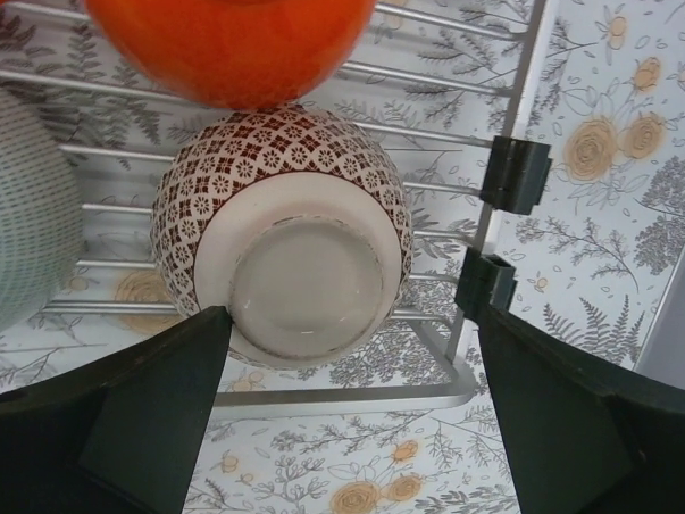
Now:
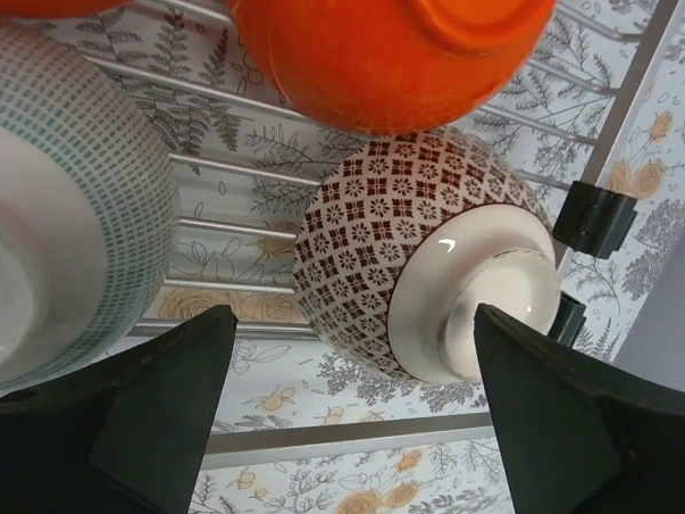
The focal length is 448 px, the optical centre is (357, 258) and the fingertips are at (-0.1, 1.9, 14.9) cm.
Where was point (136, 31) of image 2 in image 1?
[49, 45]
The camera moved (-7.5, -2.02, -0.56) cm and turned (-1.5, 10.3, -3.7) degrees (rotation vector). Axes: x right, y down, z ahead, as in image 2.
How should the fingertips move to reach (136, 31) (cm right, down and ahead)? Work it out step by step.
In image 1: (49, 45)
Lens distortion: small
Without the rotation = (49, 45) rotated by (1.5, -10.3, 3.7) degrees = (-76, -31)
Parallax in x = -76 − 136 = -212 px
Pixels from centre = -76 − 357 = -433 px
Depth = (focal length × move right − pixels from centre × move ahead) / parallax = (448 × (-7.5) − (-433) × (-0.56)) / (-212) = (-3360 − 242.48) / (-212) = -3602.48 / (-212) = 17.0 cm
Right of the camera = (x − centre x) × depth / focal length = (136 − 357) × 17.0 / 448 = -8.4 cm
Down from the camera = (y − centre y) × depth / focal length = (31 − 258) × 17.0 / 448 = -8.6 cm
Offset = (right, down, depth) − fingertips = (-8.4, -8.6, 17.0) − (-0.1, 1.9, 14.9) = (-8.3, -10.5, 2.1) cm
Is that point where the fingertips would close? no
